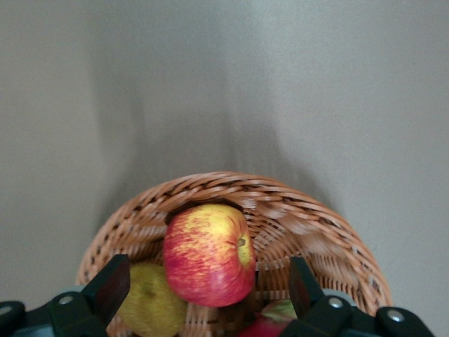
If a printed copy of the photo were rotated by 180 degrees twice, where would the yellow-green fruit at pixel <149, 302> be, right or left?
Answer:
left
To bring the yellow-green fruit at pixel <149, 302> and the gripper together by moving only the yellow-green fruit at pixel <149, 302>, which way should it go in the camera view: left or right?
Answer:
right
